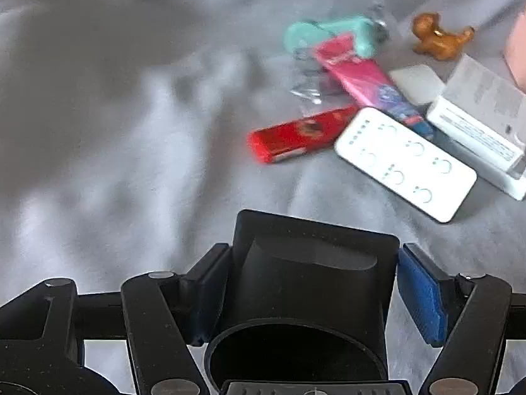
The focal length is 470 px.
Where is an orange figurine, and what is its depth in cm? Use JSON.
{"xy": [441, 34], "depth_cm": 40.4}
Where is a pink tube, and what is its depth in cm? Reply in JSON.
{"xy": [362, 80], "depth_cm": 31.9}
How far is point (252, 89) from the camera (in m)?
0.317
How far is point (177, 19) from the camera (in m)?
0.367
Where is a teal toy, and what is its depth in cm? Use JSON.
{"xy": [333, 33], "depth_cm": 34.7}
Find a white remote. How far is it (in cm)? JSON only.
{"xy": [406, 163], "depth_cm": 28.1}
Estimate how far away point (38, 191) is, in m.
0.222
